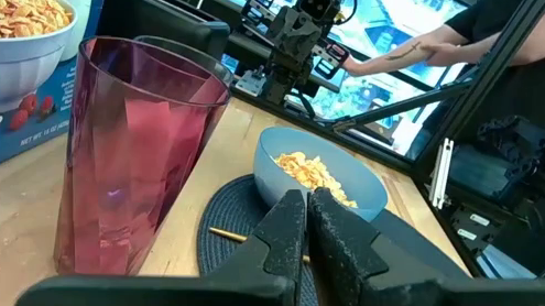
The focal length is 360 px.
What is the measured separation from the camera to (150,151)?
0.189m

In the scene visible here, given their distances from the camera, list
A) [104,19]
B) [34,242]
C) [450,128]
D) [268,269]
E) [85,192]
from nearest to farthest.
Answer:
[268,269], [85,192], [34,242], [104,19], [450,128]

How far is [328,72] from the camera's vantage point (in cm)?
58.0

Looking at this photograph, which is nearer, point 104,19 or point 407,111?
point 104,19

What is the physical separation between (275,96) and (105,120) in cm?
59.9

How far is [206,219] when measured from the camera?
362 mm

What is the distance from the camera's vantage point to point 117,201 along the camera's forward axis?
20.5 centimetres

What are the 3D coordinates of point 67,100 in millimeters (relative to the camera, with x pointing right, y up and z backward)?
(-209, 54, -358)

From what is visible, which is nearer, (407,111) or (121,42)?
(121,42)

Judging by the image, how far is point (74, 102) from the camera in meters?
0.190

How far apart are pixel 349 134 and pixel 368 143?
0.167 ft

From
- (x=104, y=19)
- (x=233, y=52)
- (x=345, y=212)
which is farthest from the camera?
(x=233, y=52)

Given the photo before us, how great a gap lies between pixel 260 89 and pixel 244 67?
278 millimetres

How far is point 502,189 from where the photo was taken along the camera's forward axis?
856 mm

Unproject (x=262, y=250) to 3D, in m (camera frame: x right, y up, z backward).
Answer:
(-0.002, -0.018, -0.068)

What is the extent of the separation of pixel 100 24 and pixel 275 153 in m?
0.260

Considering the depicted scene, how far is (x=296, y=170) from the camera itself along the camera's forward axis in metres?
0.416

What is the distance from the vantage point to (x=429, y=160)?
78.7 cm

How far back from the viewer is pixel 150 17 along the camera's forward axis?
379 mm

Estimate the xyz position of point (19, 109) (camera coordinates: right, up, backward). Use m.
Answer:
(-0.215, 0.037, -0.296)

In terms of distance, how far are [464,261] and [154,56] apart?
54.7 cm

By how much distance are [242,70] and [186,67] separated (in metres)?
0.819

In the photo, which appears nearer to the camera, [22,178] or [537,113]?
[22,178]
